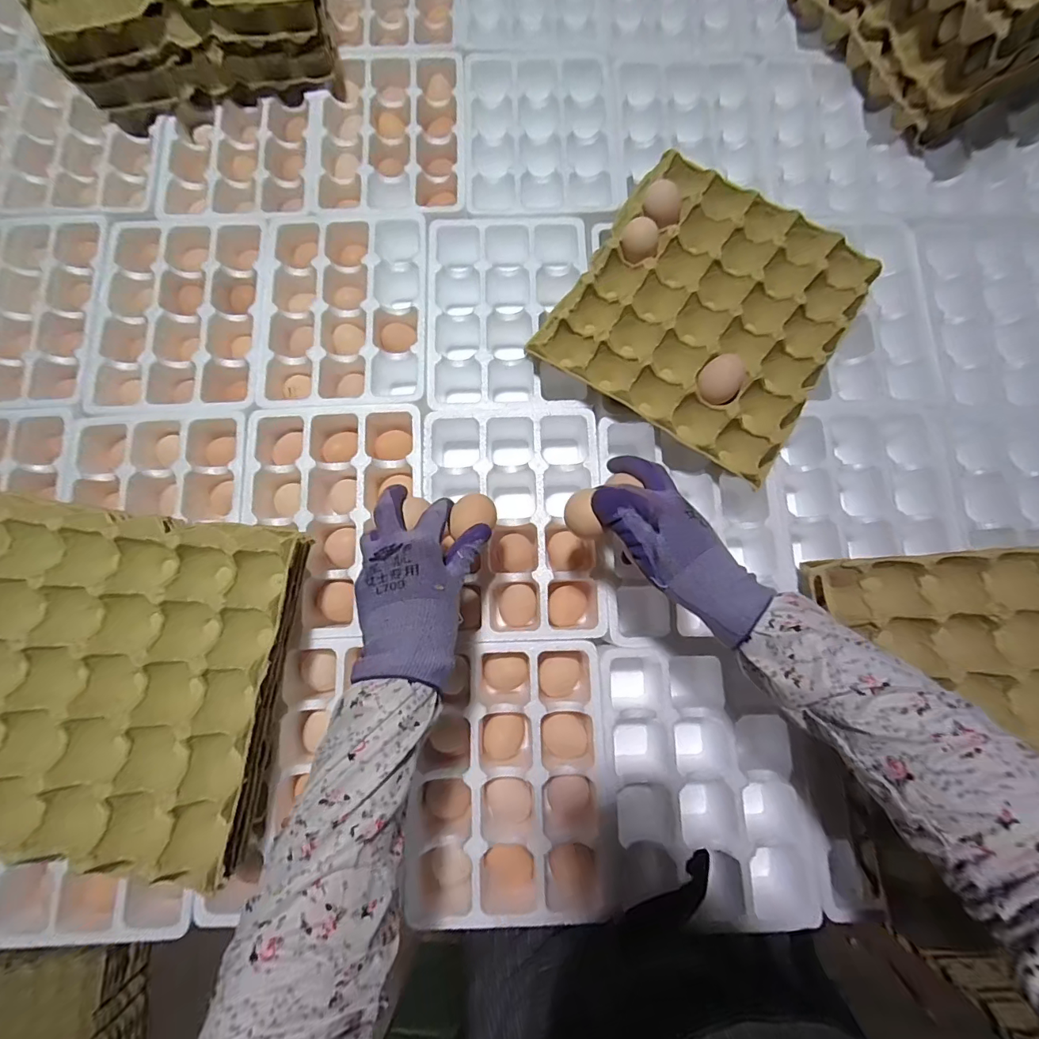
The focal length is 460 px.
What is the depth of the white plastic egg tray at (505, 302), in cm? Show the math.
Edge pixels: (505, 219), (505, 403)
Real size ≈ 22.5 cm
Size in the image = 403 − 219 = 184 px
Distance from the camera = focal length × real size ÷ size in the image = 460 × 22.5 ÷ 184 = 56.2 cm
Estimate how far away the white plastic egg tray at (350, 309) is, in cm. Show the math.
Edge pixels: (341, 218), (339, 399)
Real size ≈ 21.6 cm
Size in the image = √((341 − 339)² + (399 − 218)²) = 181 px
Distance from the camera = focal length × real size ÷ size in the image = 460 × 21.6 ÷ 181 = 54.9 cm
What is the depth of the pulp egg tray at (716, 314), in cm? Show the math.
Edge pixels: (598, 248), (819, 379)
Real size ≈ 28.2 cm
Size in the image = √((819 − 598)² + (379 − 248)²) = 257 px
Distance from the camera = focal length × real size ÷ size in the image = 460 × 28.2 ÷ 257 = 50.5 cm
